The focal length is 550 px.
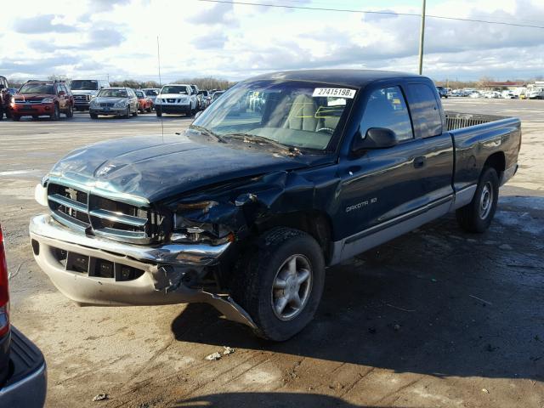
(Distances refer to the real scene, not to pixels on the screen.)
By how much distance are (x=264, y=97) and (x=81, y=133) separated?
1512 cm

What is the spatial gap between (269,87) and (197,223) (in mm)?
2133

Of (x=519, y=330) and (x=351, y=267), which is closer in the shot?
(x=519, y=330)

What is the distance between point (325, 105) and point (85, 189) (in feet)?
6.76

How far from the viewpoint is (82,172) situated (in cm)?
367

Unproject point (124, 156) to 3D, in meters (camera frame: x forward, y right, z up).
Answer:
(3.83, -1.02, 0.33)

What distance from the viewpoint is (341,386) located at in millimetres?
3322

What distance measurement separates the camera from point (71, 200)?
12.2 feet

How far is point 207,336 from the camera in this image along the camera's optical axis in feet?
12.9

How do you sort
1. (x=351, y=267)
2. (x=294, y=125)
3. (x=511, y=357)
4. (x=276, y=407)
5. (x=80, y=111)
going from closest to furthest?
(x=276, y=407) < (x=511, y=357) < (x=294, y=125) < (x=351, y=267) < (x=80, y=111)

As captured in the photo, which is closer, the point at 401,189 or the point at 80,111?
the point at 401,189

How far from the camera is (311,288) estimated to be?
3.97 meters

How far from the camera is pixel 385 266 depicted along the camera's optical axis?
547 centimetres

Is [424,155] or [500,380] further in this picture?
[424,155]

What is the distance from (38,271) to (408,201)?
3.48 m

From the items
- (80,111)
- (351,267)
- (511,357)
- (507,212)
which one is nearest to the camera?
(511,357)

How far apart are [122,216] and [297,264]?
1241mm

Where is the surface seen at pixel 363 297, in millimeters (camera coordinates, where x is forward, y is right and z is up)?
(4691, 778, -793)

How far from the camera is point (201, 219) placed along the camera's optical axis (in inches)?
128

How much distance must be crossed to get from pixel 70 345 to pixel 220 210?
1492mm

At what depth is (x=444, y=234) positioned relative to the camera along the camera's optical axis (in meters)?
6.66

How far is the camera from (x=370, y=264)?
217 inches

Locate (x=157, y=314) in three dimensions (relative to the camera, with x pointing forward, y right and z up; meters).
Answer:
(4.30, -0.89, -0.86)
